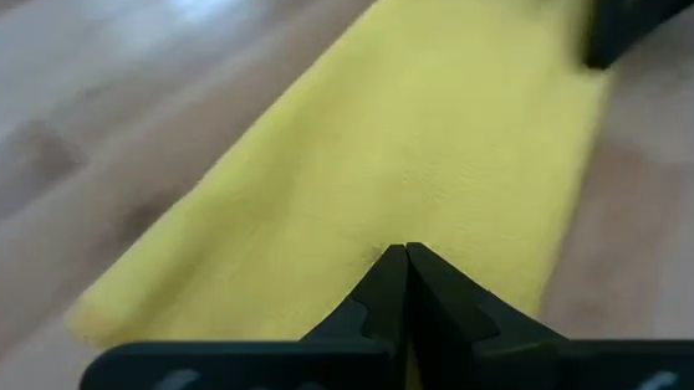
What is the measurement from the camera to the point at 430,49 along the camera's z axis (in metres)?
0.159

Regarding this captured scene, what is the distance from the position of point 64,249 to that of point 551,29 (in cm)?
19.8

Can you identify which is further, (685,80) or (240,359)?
(685,80)

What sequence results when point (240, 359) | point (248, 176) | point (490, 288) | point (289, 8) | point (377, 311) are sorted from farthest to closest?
point (289, 8) → point (248, 176) → point (490, 288) → point (377, 311) → point (240, 359)

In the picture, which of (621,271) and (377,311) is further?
(621,271)

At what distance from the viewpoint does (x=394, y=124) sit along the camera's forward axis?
0.140 metres

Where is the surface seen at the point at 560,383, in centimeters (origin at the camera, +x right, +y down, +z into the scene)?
(1.9, 1.7, 3.5)

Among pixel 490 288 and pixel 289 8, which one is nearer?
pixel 490 288

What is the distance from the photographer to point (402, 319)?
0.217ft

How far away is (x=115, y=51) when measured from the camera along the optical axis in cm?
18.9

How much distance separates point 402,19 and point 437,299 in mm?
134

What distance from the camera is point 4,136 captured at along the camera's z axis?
15.8cm

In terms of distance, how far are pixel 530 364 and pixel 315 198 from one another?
9.2cm

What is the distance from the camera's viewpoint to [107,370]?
1.44 inches

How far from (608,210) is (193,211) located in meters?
0.130

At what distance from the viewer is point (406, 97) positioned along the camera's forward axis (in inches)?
5.76

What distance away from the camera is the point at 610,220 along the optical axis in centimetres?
12.2

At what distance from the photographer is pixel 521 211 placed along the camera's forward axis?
0.121 m

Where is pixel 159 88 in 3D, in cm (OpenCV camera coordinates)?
(-7.8, -4.5, 17.1)

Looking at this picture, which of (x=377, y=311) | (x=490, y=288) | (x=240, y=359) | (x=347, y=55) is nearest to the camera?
(x=240, y=359)

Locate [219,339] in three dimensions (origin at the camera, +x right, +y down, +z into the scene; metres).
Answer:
(-0.034, 0.039, 0.109)

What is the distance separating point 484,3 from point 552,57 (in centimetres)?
4.0

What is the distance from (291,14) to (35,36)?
12.3 cm
